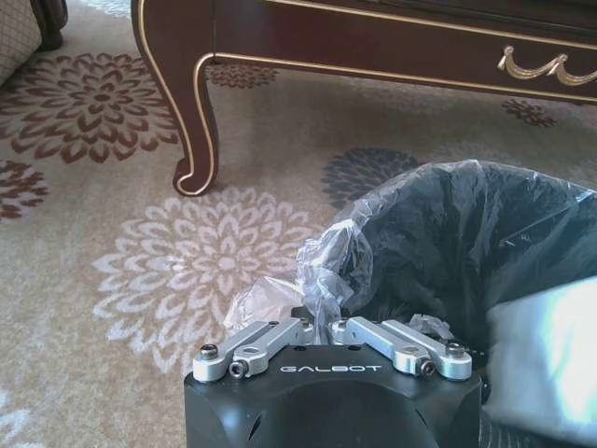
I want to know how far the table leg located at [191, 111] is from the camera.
~66.7 centimeters
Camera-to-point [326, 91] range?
~126.9 centimeters
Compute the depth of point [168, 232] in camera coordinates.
~73.0 centimeters
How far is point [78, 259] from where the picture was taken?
~65.5 centimeters
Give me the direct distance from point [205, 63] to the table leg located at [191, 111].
~9.7 centimeters
